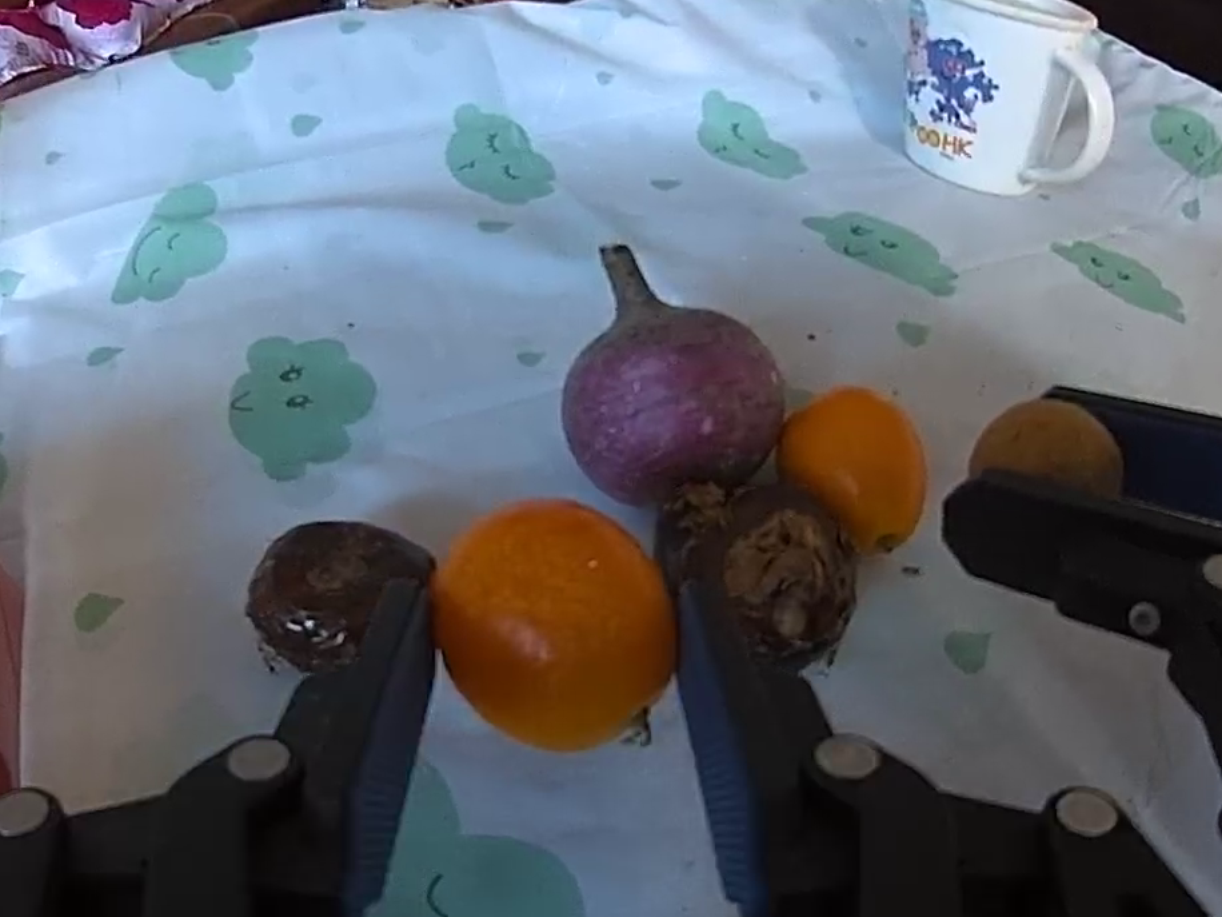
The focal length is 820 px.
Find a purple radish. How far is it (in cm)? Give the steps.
Position in the image: (677, 397)
Edge pixels: (574, 360), (784, 418)
Apparent size = √((784 − 574)² + (418 − 360)²) = 218 px
Actual size ≈ 4.9 cm
Depth = focal length × actual size ÷ apparent size = 820 × 4.9 ÷ 218 = 18.4 cm
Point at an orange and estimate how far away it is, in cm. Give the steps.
Position in the image: (550, 607)
Edge pixels: (464, 533), (642, 711)
Apparent size = √((642 − 464)² + (711 − 533)²) = 252 px
Actual size ≈ 3.7 cm
Depth = focal length × actual size ÷ apparent size = 820 × 3.7 ÷ 252 = 12.0 cm
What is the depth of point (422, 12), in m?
0.362
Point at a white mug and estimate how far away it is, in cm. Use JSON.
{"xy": [1002, 54], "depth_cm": 29.8}
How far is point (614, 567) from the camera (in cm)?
11.5
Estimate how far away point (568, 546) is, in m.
0.116
